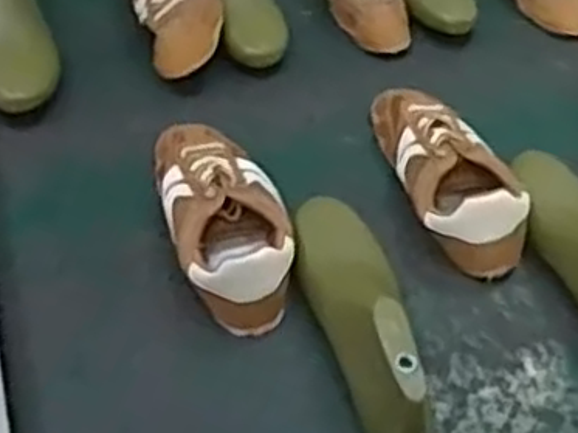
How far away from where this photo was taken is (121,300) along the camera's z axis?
861 mm

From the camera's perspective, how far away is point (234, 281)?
809 millimetres

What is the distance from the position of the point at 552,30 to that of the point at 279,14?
33.6 centimetres

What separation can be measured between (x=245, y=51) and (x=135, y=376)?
0.404 meters

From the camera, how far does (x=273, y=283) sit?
83.3 cm

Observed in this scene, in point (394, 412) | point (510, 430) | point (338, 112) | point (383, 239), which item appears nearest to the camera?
point (394, 412)

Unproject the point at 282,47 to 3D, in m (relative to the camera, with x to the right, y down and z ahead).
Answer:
(-0.007, -0.191, 1.091)

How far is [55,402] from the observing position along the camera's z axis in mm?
807

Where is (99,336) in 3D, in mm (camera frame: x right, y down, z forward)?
(-161, 102, 838)

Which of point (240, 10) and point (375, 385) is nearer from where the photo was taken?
point (375, 385)

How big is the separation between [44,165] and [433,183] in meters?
0.376

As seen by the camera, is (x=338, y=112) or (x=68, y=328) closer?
(x=68, y=328)

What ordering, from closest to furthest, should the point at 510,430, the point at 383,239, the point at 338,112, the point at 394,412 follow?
the point at 394,412 → the point at 510,430 → the point at 383,239 → the point at 338,112

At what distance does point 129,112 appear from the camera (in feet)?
3.287

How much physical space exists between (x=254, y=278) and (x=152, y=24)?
0.369 m

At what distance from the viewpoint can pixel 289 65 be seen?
108.3 centimetres

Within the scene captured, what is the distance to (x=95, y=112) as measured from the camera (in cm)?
99.7

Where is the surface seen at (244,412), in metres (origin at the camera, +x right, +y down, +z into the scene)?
(-0.036, 0.157, 0.787)

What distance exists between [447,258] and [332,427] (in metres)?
0.221

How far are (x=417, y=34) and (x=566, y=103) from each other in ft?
0.635

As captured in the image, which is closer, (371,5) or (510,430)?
(510,430)

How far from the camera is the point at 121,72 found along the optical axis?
1.036 metres

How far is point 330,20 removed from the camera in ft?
3.748
